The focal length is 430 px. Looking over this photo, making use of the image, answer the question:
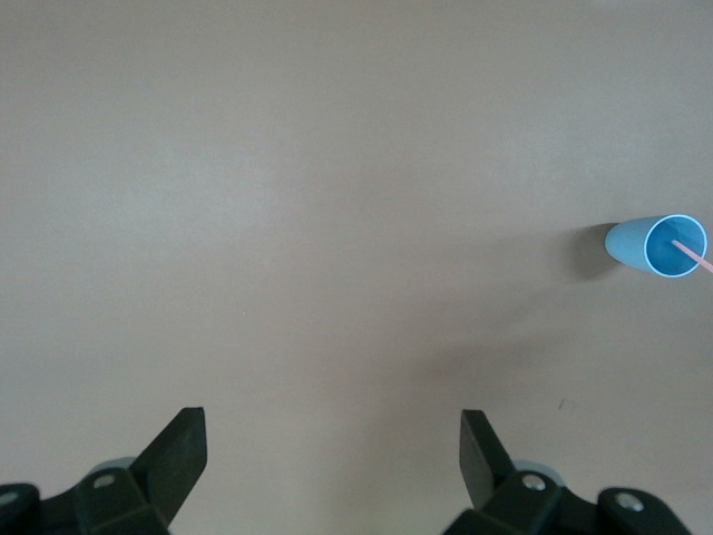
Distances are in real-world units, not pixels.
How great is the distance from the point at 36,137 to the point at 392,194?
0.492m

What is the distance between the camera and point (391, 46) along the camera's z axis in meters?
0.578

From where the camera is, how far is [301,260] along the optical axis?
0.614m

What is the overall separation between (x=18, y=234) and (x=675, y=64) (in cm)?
94.4

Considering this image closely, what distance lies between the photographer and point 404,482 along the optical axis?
2.187 ft

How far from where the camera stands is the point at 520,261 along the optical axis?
624mm

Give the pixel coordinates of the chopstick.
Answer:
[700,261]

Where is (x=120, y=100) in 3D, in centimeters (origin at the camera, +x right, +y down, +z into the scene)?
(-32.3, -23.1, 57.8)

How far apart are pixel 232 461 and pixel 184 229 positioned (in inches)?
14.05

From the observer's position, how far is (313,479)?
661 mm

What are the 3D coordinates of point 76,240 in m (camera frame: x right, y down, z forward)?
(-0.399, -0.045, 0.601)

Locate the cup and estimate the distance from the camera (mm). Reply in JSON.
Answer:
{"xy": [656, 244], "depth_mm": 595}

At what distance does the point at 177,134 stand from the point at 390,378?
0.458 meters

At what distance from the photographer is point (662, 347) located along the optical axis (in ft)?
2.128

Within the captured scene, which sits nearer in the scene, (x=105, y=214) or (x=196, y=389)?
(x=105, y=214)

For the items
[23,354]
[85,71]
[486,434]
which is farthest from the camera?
[23,354]

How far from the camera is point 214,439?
2.126 feet

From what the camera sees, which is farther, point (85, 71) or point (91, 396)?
point (91, 396)

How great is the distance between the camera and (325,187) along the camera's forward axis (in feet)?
1.973
